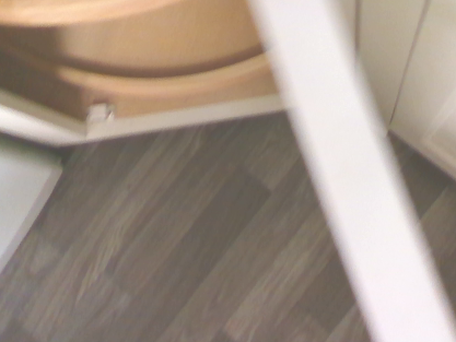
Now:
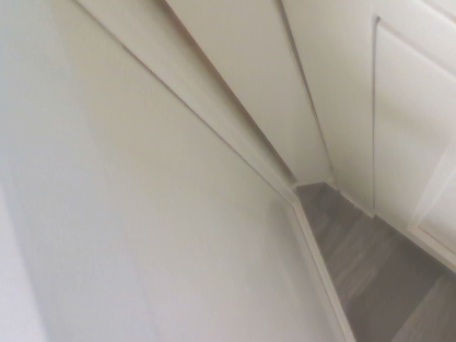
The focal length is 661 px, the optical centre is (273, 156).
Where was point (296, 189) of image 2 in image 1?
hidden
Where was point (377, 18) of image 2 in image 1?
out of view
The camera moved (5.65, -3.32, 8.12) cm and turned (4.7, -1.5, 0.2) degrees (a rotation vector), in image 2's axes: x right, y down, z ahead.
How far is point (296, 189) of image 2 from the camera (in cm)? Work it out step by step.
Same point in image 1: hidden, so can't triangulate
Depth ~ 90.2 cm
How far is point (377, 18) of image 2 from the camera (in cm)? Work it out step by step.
Same point in image 1: out of view, so can't triangulate
Depth ~ 25.3 cm
